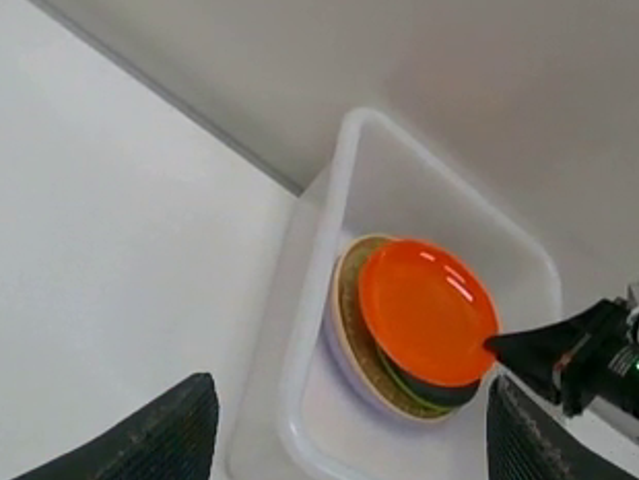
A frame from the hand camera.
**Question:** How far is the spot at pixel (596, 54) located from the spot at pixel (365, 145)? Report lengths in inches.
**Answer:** About 8.9 inches.

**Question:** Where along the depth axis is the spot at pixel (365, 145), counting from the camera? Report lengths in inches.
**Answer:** I'd estimate 31.1 inches.

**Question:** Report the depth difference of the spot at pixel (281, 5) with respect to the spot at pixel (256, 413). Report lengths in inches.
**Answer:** 5.7 inches behind.

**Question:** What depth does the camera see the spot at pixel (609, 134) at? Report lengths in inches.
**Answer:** I'd estimate 29.9 inches.

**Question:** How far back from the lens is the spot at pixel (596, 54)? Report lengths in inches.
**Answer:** 27.7 inches from the camera.

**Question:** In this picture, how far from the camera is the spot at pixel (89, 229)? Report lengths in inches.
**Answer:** Looks like 26.1 inches.

